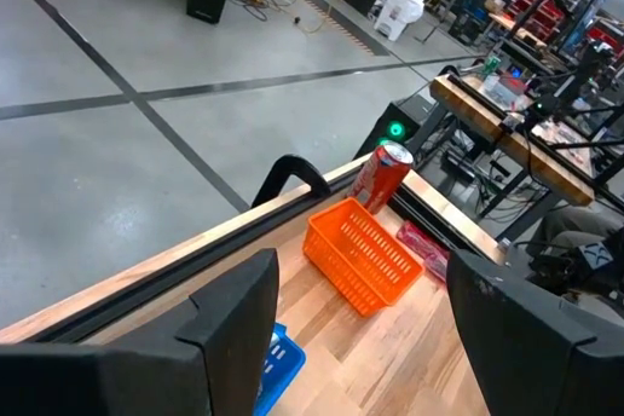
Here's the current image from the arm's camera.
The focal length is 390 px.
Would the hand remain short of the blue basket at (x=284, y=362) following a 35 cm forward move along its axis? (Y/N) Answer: N
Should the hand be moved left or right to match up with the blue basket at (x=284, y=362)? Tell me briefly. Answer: Looks like left.
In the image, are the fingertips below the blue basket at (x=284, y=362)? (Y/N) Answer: N.
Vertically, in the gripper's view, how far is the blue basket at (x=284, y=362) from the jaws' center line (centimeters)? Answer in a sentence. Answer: Moving 21.3 cm down aligns it.
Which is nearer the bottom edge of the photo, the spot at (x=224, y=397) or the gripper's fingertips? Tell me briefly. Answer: The spot at (x=224, y=397) is closer to the bottom edge than the gripper's fingertips.
